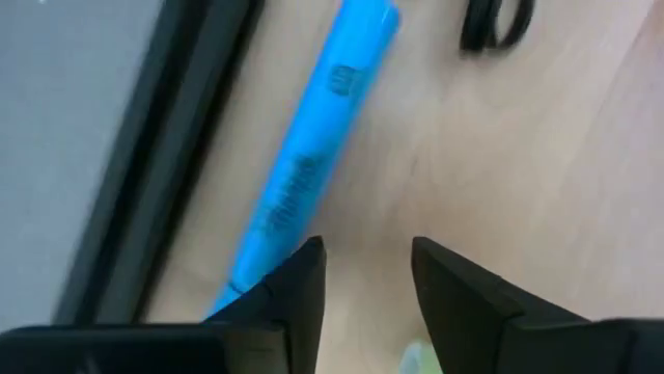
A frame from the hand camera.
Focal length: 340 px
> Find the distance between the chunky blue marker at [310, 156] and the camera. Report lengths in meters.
Around 0.10 meters.
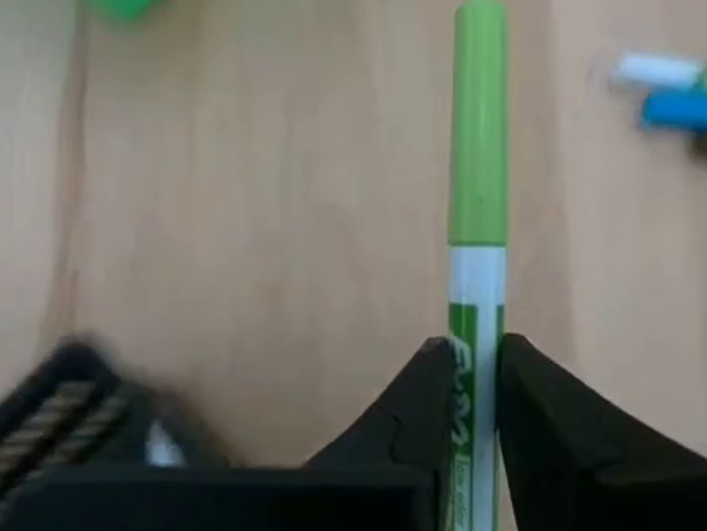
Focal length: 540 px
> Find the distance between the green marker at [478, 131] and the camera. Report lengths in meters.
Around 0.09 meters.
